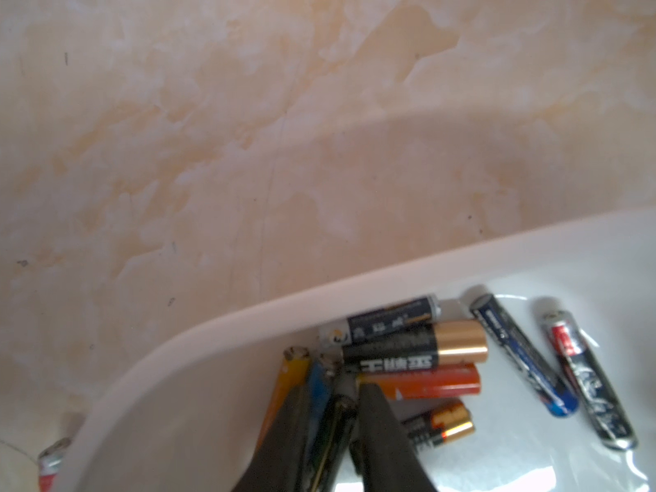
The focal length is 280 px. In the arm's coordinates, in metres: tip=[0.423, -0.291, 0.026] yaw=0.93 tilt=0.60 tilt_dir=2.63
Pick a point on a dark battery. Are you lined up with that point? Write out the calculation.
Dark battery: pixel (331, 429)
Where the gripper would land if it went straight down: (331, 398)
Gap right in the image ~ 0.000 m
Gap up in the image ~ -0.009 m
Image right, in the arm's axes = (cos(yaw), sin(yaw)) = (cos(0.93), sin(0.93)) = (0.598, 0.802)
Image up, in the arm's axes = (-sin(yaw), cos(yaw)) = (-0.802, 0.598)
Move = gap right * image right + gap up * image up = 0.000 * (0.598, 0.802) + (-0.009) * (-0.802, 0.598) = (0.007, -0.005) m
New position = tip + move = (0.423, -0.291) + (0.007, -0.005) = (0.430, -0.296) m
Distance to move = sqrt(0.007**2 + (-0.005)**2) = 0.009 m
Lined up (within 0.02 m)? 0.009 < 0.02, so yes
